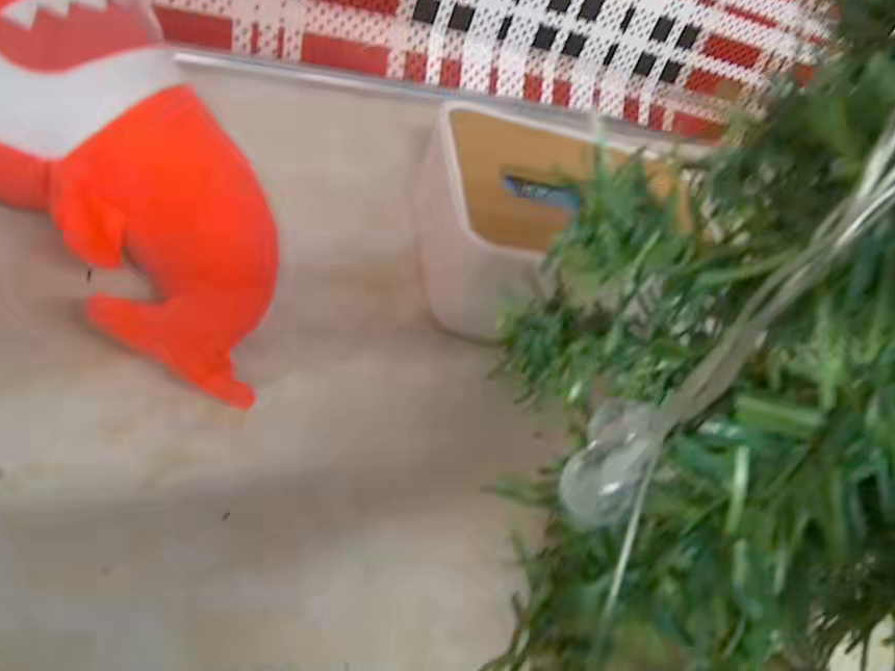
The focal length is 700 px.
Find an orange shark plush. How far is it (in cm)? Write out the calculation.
Location: (5, 58)
Edges: (9, 203), (161, 36)
Size in the image = √((161 − 9)² + (203 − 36)²) = 226 px
Physical size ≈ 8.9 cm
Depth = focal length × physical size / size in the image = 700 × 8.9 / 226 = 27.6 cm
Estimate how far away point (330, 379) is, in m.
0.328
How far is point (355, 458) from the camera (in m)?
0.307
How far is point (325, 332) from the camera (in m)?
0.346
